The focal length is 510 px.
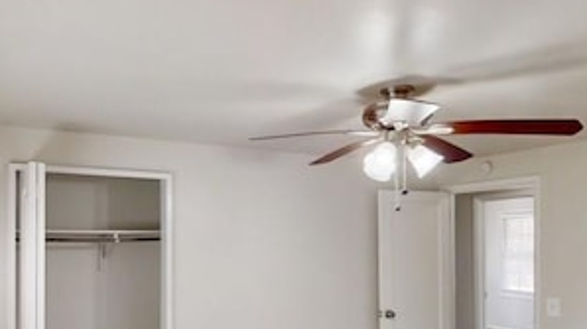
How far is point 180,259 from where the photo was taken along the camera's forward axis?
3.30 metres

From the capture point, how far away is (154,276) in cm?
390

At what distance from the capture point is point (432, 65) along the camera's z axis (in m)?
2.12

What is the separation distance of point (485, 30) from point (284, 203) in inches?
88.5

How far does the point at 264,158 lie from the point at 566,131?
2132mm

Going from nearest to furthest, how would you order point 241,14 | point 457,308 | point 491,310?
point 241,14
point 457,308
point 491,310

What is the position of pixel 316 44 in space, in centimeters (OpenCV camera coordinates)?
(6, -40, 187)

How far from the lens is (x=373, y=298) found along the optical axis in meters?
4.15

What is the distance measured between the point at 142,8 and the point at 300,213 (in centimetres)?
254

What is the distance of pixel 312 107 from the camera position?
106 inches

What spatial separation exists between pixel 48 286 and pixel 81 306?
29 cm

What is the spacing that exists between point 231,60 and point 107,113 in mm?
1008

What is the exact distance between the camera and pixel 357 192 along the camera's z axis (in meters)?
4.20

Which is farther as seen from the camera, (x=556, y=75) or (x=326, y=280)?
(x=326, y=280)

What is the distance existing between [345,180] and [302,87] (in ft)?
6.21

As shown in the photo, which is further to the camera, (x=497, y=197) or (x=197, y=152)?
(x=497, y=197)

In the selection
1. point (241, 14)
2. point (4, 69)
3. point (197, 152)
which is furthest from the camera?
point (197, 152)

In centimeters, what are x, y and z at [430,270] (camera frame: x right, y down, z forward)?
(112, 91, 440)

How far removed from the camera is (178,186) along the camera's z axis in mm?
3373

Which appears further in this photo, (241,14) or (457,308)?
(457,308)

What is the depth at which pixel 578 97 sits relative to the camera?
2660mm

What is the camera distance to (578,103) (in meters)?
2.77

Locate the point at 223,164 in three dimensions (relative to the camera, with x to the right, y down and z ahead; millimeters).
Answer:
(-503, 14, 3578)
